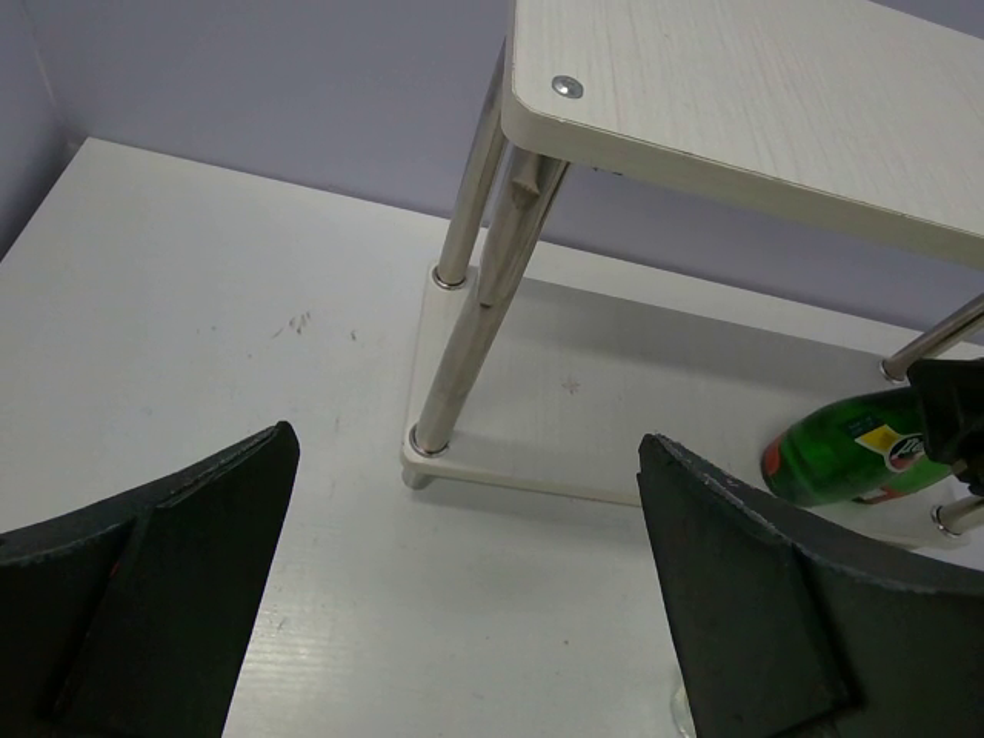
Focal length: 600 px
**From the tips of the fingers, how far forward along the approach axis is the bottle at [852, 449]? (in centimetres) Round it. Leave out the unit.**
15

**Tell me whether the jaws would still fall short of the polished steel leg at [534, 176] once pushed 5 centimetres along their axis. Return a boolean.**
true

**Side of the polished steel leg at [534, 176] with respect to the end effector: left or right?**
right

**lateral offset of the bottle at [852, 449] from the gripper fingers? (in centimetres) Round it. Leave out the unit. Use signs: + is right.**
26

